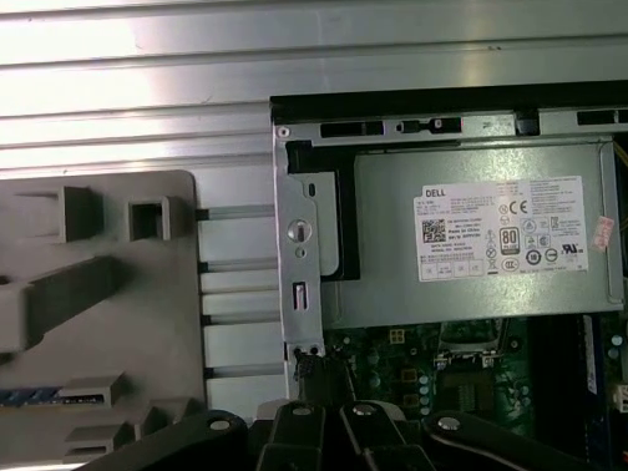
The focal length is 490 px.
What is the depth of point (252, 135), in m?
0.38
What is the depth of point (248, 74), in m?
0.38
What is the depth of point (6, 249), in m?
0.36
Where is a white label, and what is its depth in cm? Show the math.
Pixel: (520, 226)
Edges: (416, 234), (583, 222)
Span in pixels = √((583 - 416)² + (234 - 222)²) = 167 px
Actual span ≈ 7.6 cm
Distance from the camera = focal length × actual span / span in pixels = 490 × 7.6 / 167 = 22.3 cm
